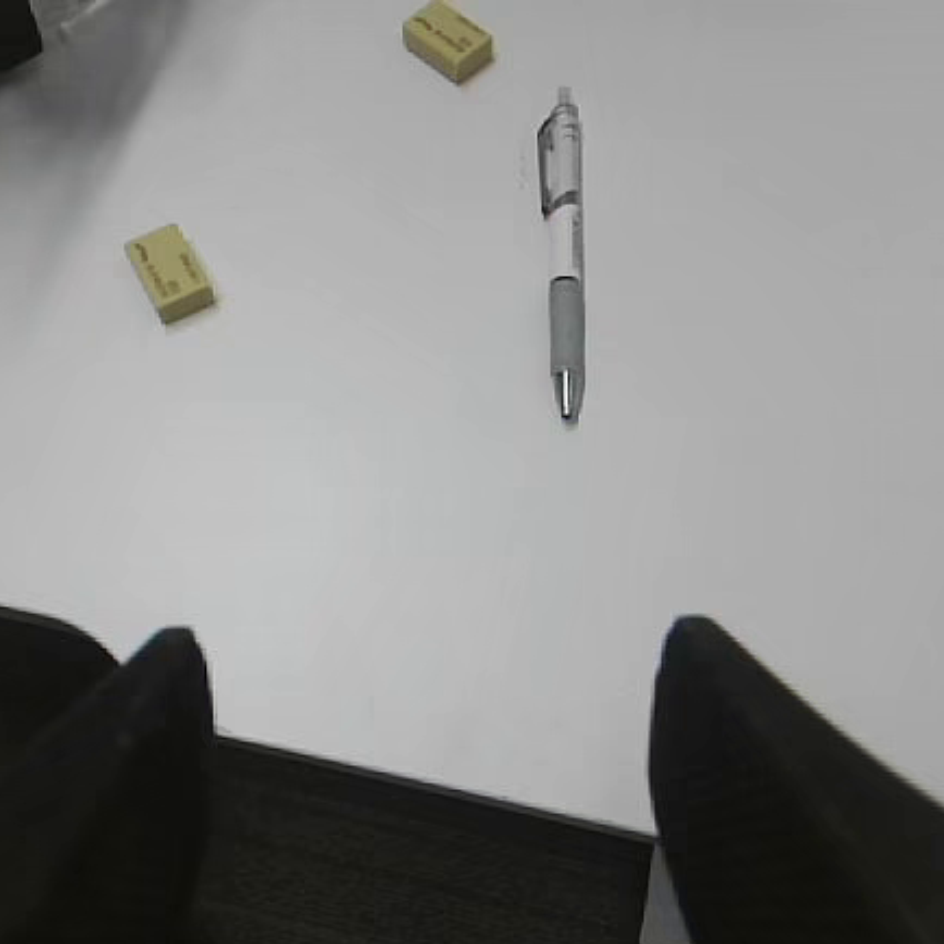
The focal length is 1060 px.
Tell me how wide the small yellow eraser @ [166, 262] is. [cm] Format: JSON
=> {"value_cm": 2.1}
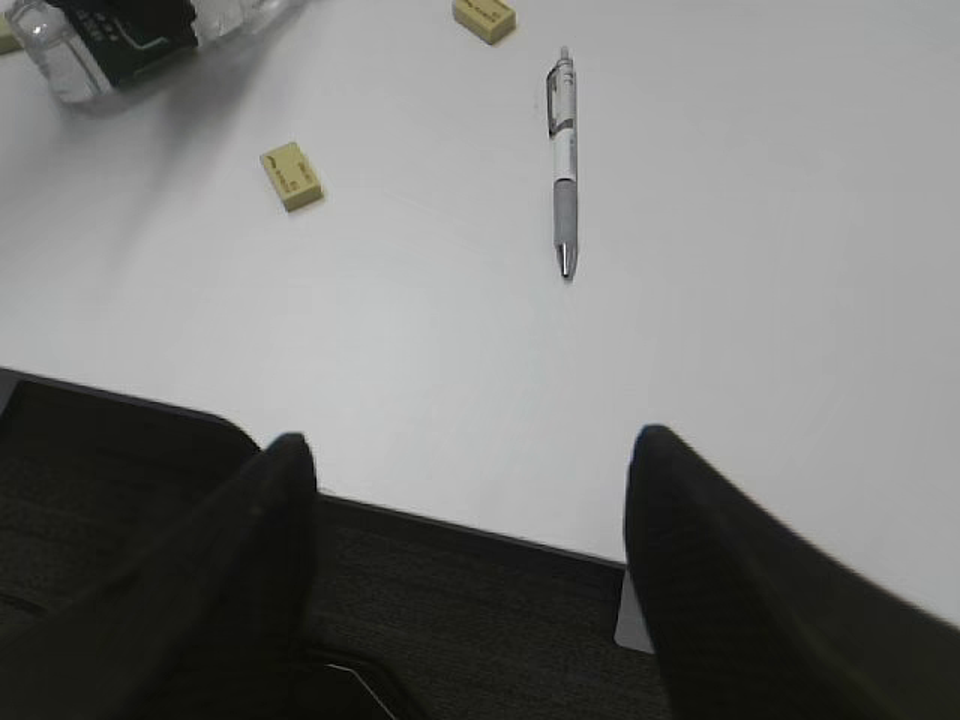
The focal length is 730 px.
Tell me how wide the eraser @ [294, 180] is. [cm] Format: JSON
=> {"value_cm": 2.1}
